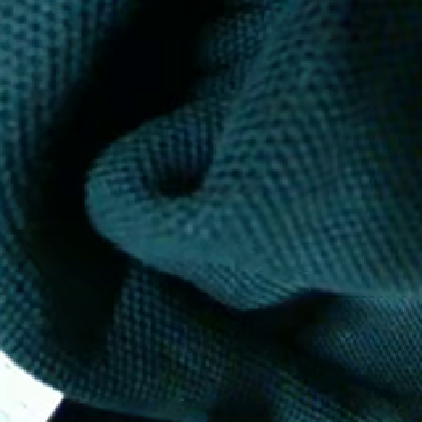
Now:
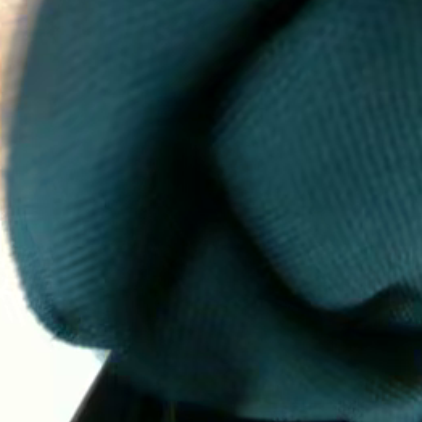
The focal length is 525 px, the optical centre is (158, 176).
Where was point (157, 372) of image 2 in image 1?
on the gripper
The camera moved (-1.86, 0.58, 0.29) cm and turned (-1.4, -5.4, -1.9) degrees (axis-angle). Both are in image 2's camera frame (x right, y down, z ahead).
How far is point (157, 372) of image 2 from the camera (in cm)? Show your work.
Match in image 1: it moves with the camera, so can't triangulate
Estimated depth ≈ 7.8 cm
